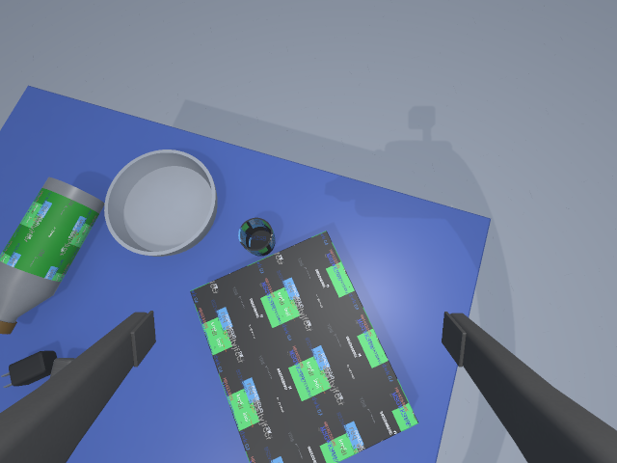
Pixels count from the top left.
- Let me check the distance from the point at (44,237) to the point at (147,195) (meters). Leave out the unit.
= 0.126
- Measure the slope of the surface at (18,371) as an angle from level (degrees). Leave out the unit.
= 0
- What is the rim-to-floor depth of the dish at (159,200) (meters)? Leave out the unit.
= 0.028
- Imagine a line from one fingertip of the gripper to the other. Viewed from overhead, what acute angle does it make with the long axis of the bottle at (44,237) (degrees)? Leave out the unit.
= 68
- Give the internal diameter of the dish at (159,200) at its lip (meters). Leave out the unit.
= 0.132
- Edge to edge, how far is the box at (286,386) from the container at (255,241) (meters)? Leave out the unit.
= 0.011
